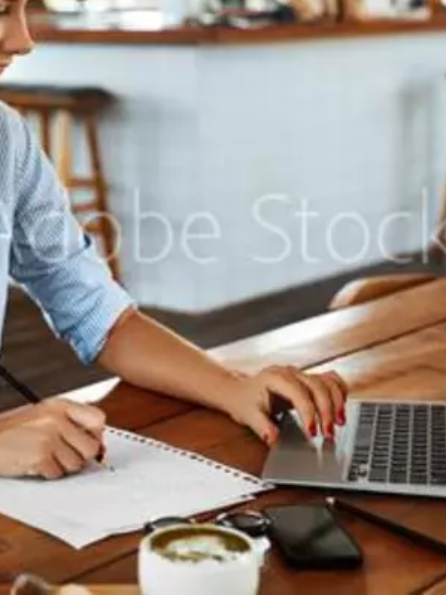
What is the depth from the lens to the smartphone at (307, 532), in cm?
119.4
